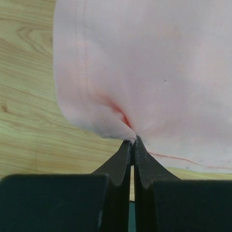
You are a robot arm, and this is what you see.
Could you figure out which of pixel <1, 56> and pixel <195, 171> is farther away?
pixel <195, 171>
what depth is the cloth seen at <169, 72> at
Use centimetres.
19.4
Does the camera see pixel <126, 100> from a shorter distance than pixel <164, 214>?
nope
Checking: how far is pixel <160, 102> from my camera right now in centimetres?
20.3
Pixel <177, 115> — depth in centimetres?
20.7
Estimate the true distance between the cloth seen at <169, 72> and pixel <18, 76>. Use centimetres.
15.6
